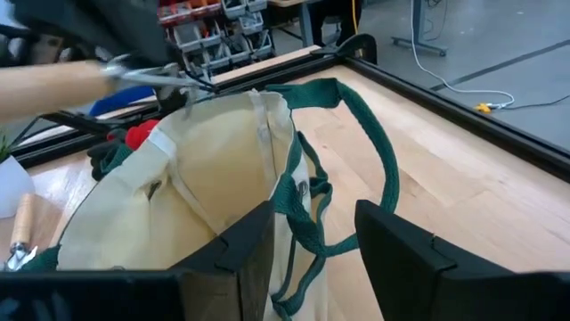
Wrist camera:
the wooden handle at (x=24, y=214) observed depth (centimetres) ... 37
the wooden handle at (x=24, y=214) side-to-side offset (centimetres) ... left: 35
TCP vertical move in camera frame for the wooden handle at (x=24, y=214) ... down
